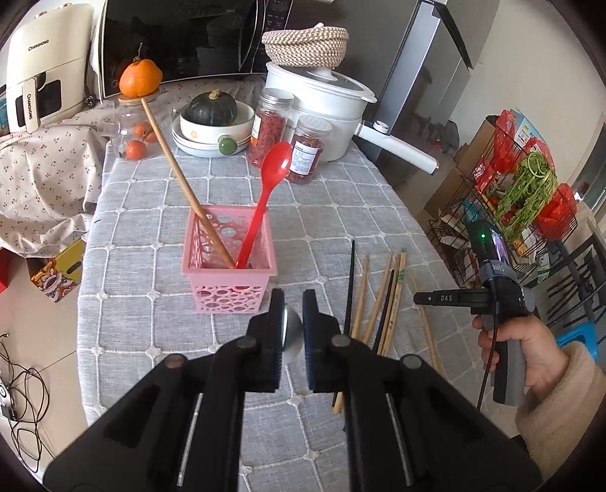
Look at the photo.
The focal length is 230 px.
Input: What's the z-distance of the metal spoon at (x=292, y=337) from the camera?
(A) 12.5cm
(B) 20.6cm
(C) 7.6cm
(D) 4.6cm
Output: A
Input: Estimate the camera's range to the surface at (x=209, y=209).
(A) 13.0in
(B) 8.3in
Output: B
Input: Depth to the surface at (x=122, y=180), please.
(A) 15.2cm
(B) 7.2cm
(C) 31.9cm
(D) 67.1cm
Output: C
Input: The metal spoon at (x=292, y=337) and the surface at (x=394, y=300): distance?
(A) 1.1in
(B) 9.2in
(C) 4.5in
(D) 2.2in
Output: B
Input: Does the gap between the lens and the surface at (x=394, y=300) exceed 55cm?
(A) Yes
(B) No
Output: B
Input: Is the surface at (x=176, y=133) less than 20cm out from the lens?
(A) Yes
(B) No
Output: B
